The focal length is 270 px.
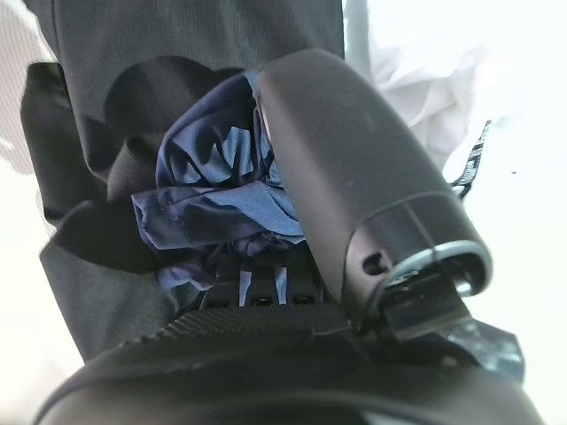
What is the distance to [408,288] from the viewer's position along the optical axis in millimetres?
58

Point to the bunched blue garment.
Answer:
(207,204)
